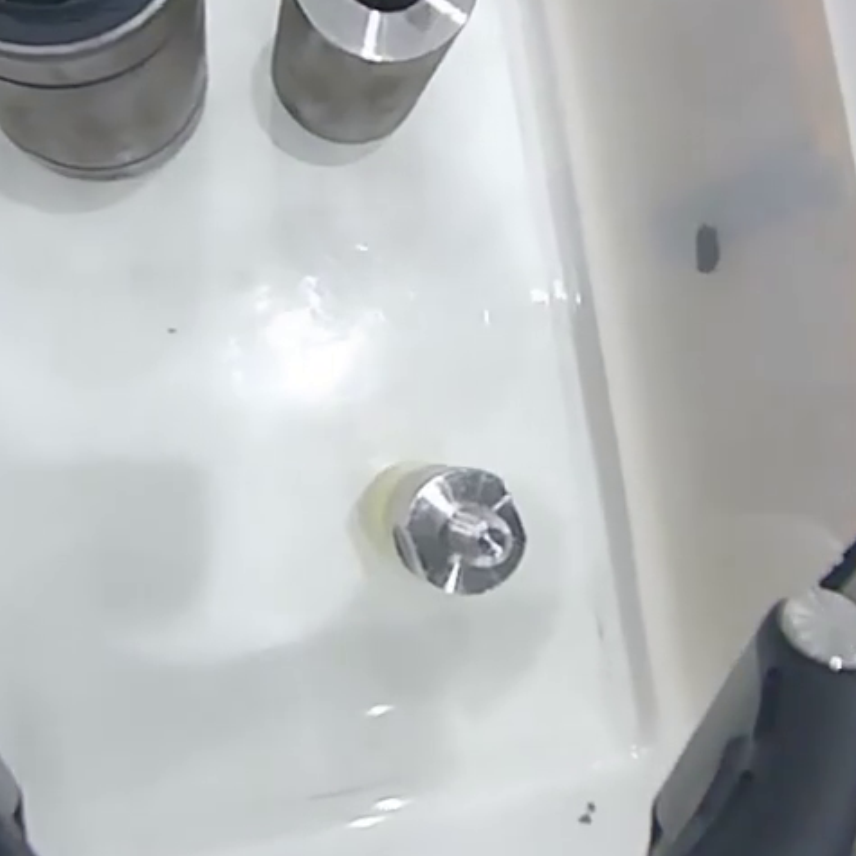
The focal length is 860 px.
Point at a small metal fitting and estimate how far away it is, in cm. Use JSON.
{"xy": [456, 528], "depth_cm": 16.6}
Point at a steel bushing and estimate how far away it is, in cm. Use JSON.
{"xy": [372, 15], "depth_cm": 16.6}
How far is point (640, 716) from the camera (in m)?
0.22
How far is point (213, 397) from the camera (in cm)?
20.8
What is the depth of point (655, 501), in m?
0.21
